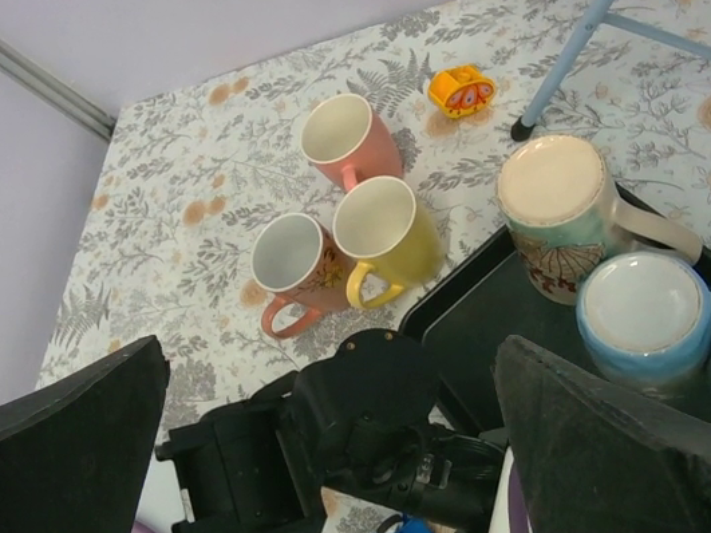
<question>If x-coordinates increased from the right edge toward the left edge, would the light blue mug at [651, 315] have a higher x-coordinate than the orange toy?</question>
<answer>No</answer>
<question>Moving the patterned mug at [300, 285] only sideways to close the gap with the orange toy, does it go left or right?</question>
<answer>Right</answer>
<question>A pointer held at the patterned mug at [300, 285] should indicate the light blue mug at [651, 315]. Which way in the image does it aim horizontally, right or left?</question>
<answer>Right</answer>
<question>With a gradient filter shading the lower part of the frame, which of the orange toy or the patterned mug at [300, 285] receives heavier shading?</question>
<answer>The patterned mug</answer>
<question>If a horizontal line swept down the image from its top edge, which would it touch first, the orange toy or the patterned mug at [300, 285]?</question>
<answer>The orange toy</answer>
